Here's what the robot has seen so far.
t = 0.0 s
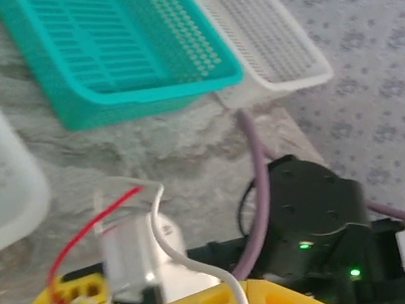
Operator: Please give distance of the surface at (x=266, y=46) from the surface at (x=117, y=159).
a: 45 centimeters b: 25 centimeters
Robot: a
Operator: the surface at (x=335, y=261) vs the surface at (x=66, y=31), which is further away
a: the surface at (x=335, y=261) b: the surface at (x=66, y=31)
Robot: b
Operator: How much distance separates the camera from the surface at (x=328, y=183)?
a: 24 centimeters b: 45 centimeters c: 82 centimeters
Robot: a
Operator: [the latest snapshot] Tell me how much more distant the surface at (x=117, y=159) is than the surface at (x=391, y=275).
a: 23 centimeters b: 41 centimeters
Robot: a
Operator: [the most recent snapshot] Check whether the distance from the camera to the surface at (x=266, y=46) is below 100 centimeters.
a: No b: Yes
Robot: b
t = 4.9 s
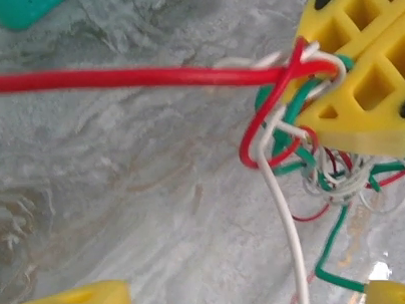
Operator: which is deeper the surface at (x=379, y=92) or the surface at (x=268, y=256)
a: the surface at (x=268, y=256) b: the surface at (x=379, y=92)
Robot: a
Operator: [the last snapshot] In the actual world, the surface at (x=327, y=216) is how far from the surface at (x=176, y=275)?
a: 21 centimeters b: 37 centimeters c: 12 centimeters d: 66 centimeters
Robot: c
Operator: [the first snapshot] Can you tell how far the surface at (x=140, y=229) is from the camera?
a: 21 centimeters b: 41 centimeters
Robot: a
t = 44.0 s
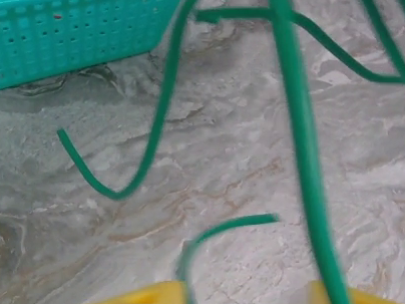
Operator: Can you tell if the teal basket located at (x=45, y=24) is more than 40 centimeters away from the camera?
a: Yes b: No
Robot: b
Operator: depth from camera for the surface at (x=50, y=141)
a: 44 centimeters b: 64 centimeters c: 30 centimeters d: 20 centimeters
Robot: c
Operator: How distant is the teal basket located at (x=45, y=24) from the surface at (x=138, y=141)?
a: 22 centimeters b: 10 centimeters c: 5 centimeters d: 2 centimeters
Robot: b
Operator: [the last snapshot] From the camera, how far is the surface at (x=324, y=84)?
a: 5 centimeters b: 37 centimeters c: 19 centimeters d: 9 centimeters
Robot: b
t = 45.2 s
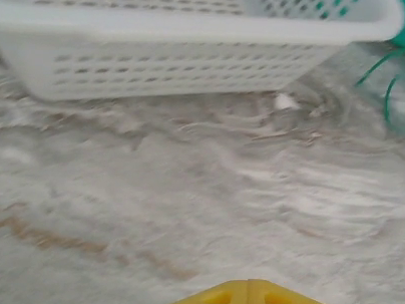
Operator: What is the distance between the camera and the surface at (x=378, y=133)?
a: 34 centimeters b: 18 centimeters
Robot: a
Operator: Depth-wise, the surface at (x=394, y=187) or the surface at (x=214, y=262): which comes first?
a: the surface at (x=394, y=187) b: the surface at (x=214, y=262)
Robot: b
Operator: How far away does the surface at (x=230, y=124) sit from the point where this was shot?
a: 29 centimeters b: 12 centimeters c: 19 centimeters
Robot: a
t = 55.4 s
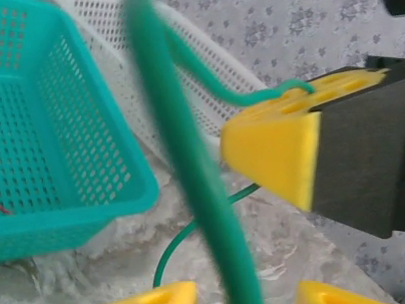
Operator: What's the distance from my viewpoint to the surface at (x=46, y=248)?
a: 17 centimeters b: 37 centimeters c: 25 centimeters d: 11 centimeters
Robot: b
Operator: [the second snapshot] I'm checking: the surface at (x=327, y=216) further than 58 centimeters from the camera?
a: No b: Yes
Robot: a
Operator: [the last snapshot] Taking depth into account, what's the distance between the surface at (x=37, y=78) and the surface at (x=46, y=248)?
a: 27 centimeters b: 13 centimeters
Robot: a
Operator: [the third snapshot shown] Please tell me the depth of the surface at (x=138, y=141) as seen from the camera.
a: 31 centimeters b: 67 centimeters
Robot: a
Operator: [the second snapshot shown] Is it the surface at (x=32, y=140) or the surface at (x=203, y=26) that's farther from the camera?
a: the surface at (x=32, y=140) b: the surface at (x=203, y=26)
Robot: b
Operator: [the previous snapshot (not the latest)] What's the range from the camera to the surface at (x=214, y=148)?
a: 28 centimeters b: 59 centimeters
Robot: a
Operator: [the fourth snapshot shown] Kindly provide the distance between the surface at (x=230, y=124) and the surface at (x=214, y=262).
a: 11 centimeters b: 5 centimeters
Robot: a
